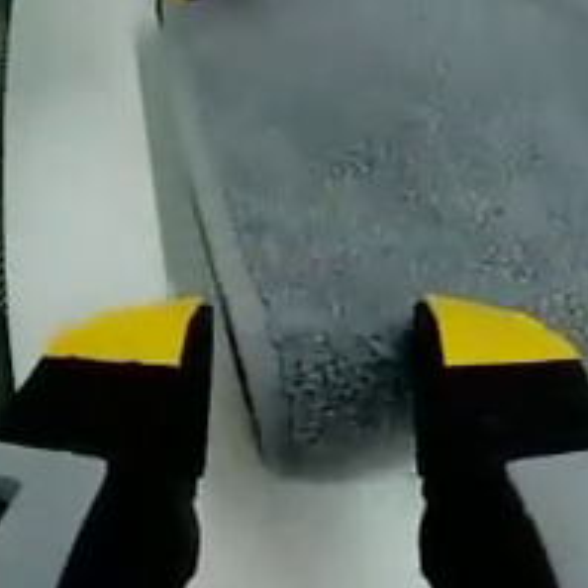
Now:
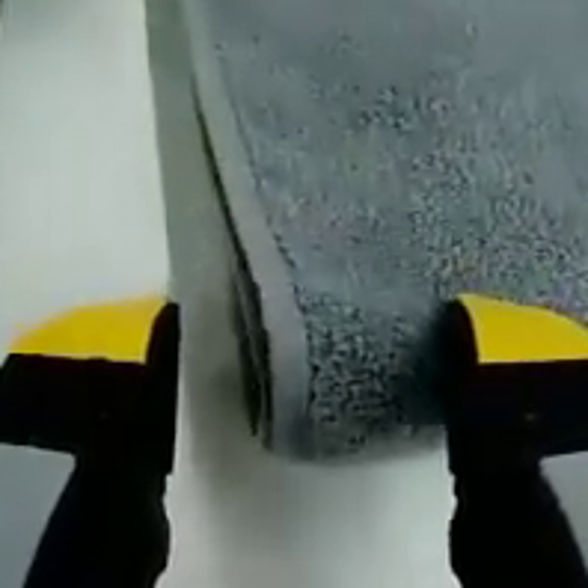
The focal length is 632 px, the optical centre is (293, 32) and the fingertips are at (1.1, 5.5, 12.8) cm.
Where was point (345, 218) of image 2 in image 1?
[328, 255]
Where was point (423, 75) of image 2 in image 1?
[395, 125]
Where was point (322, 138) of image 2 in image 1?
[303, 188]
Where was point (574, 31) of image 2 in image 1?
[543, 64]
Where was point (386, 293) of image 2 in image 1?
[365, 319]
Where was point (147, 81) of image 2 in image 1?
[144, 141]
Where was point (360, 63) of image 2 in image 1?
[336, 118]
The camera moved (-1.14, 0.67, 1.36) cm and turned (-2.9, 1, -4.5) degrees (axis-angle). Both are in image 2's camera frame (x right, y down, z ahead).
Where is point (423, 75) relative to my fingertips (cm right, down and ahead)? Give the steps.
Match in image 1: (395, 125)
Lens distortion: small
With the camera's turn undone = (395, 125) rotated by (2.9, -1, 4.5) degrees = (377, 100)
Shift in x = 377 - 423 = -46 px
Pixels from centre = 377 - 293 = 84 px
Depth = (focal length * move right - pixels from centre * move ahead) / shift = (632 * (-1.14) - 84 * 1.36) / (-46) = (-720.48 - 114.24) / (-46) = -834.72 / (-46) = 18.1 cm
Right of the camera = (x - centre x) * depth / focal length = (423 - 293) * 18.1 / 632 = 3.7 cm
Down from the camera = (y - centre y) * depth / focal length = (75 - 32) * 18.1 / 632 = 1.2 cm
From the fingertips = (right, down, depth) - fingertips = (3.7, 1.2, 18.1) - (1.1, 5.5, 12.8) = (2.6, -4.3, 5.3) cm
Would closing now pinch that exact spot? no
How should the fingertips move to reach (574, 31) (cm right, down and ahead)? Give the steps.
Match in image 1: (543, 64)
Lens distortion: too large to triangulate
Estimated depth ~ 20.1 cm
Right of the camera ~ 9.6 cm
Down from the camera ~ -0.1 cm
From the fingertips = (right, down, depth) - fingertips = (9.6, -0.1, 20.1) - (1.1, 5.5, 12.8) = (8.5, -5.6, 7.3) cm
Would closing now pinch that exact spot? no
